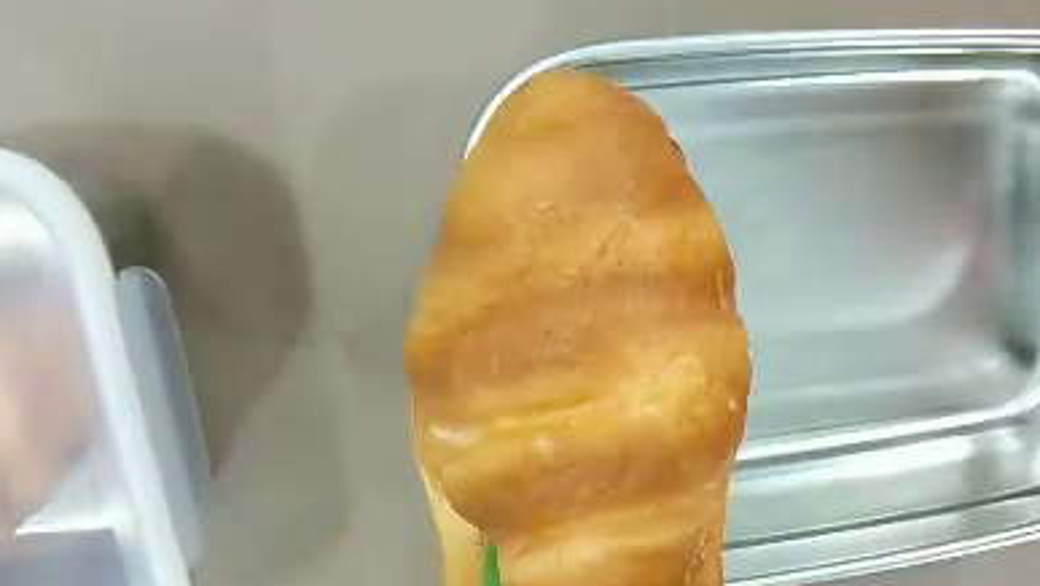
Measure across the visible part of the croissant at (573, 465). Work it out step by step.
Actual size: about 4.1 cm
Opposite edges: (415, 447), (730, 484)
Apparent size = sqrt((730 - 415)^2 + (484 - 447)^2) = 317 px
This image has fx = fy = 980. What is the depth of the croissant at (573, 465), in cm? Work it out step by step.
Depth = focal length * actual size / apparent size = 980 * 4.1 / 317 = 12.7 cm
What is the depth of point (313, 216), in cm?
24.1
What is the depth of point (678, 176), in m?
0.125
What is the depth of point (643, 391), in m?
0.119
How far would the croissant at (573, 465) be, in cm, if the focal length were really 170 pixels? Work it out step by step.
Depth = focal length * actual size / apparent size = 170 * 4.1 / 317 = 2.2 cm
